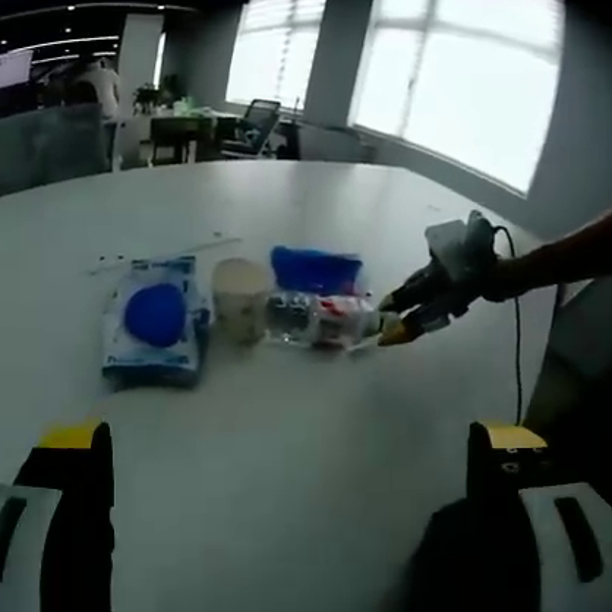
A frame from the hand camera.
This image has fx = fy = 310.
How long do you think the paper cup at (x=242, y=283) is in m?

0.101 meters.

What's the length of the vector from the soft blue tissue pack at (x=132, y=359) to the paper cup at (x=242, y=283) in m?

0.152 meters.

